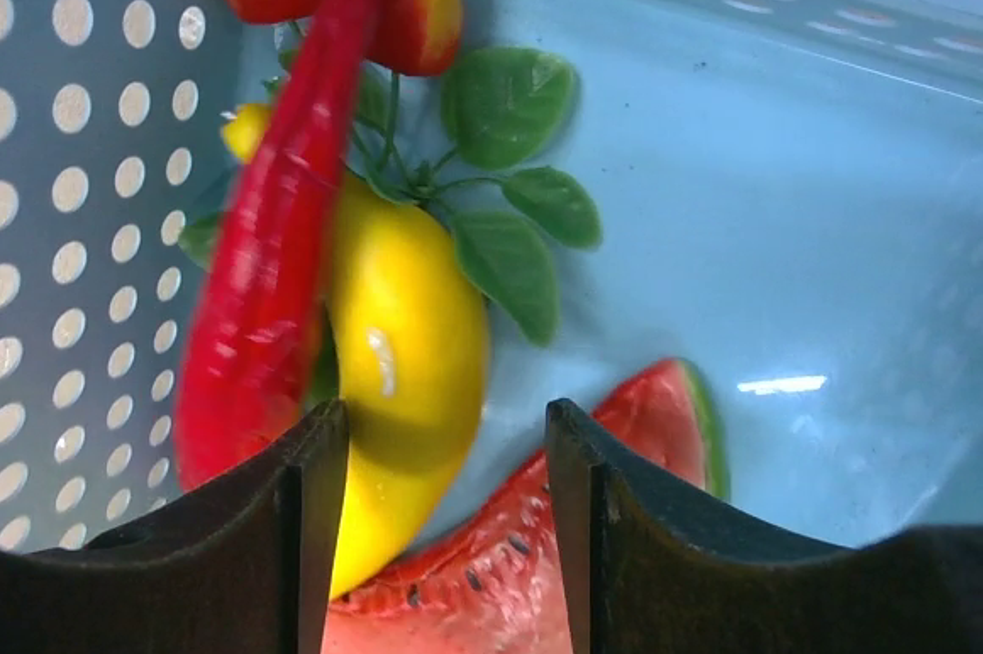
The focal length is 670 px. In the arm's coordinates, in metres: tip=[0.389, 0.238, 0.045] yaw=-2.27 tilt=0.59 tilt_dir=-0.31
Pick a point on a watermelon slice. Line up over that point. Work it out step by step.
Watermelon slice: at (449, 648)
Where the gripper would land: (446, 413)
Gap right in the image ≈ -0.001 m
Gap up in the image ≈ -0.074 m
Image right, in the arm's axes = (cos(yaw), sin(yaw)) = (cos(-2.27), sin(-2.27)) = (-0.644, -0.765)
Image up, in the arm's axes = (-sin(yaw), cos(yaw)) = (0.765, -0.644)
Move = gap right · image right + gap up · image up = -0.001 · (-0.644, -0.765) + (-0.074) · (0.765, -0.644) = (-0.056, 0.048) m
Goal = tip + move = (0.389, 0.238) + (-0.056, 0.048) = (0.333, 0.286) m
Distance to move = √((-0.056)² + 0.048²) = 0.074 m
Lined up already (within 0.02 m)? 0.074 ≥ 0.02, so no
